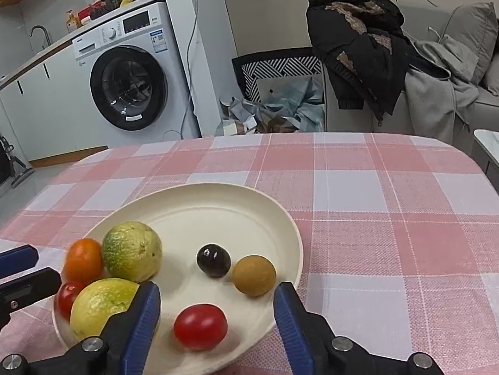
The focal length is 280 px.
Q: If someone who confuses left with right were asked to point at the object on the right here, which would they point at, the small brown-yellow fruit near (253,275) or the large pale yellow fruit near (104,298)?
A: the large pale yellow fruit
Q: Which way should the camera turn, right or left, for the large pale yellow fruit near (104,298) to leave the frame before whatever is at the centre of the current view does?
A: right
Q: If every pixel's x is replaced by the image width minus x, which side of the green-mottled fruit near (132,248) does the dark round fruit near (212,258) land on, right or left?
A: left
